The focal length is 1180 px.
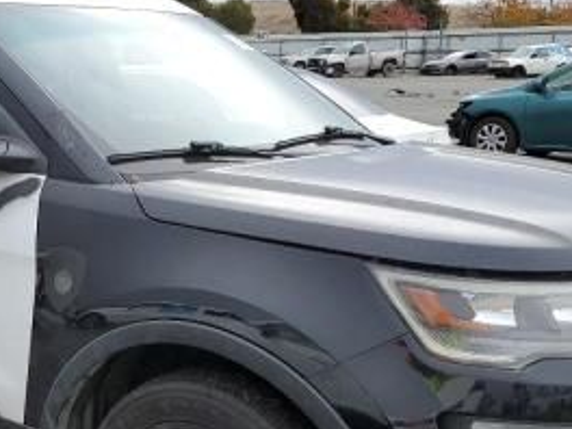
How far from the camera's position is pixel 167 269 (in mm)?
3040

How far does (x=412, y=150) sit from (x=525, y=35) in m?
58.0

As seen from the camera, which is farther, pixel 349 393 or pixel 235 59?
pixel 235 59

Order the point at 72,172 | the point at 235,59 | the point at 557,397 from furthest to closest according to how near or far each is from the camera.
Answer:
the point at 235,59 > the point at 72,172 > the point at 557,397

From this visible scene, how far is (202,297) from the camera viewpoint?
2.96m

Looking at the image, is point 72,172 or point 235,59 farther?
point 235,59

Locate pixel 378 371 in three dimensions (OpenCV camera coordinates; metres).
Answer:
(0.21, 0.36, 2.77)

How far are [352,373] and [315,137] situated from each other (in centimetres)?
140

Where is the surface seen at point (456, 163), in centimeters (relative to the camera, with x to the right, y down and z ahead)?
(52, -15, 378)

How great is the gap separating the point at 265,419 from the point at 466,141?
1334cm

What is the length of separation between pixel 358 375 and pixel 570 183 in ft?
3.74

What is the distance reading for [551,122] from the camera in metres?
14.8

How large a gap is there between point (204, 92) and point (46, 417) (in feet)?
4.15

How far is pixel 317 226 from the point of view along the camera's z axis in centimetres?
290

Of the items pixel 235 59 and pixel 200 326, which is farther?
pixel 235 59

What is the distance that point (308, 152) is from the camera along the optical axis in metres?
3.79

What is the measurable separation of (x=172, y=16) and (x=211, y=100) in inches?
27.5

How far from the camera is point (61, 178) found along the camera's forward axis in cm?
324

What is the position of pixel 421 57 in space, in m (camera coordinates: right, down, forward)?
(6.42, -7.51, 59.63)

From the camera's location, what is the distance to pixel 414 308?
277 cm

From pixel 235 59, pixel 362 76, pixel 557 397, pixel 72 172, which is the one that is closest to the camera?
pixel 557 397

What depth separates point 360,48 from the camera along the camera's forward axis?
181 feet

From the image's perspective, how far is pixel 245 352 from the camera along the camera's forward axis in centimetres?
288
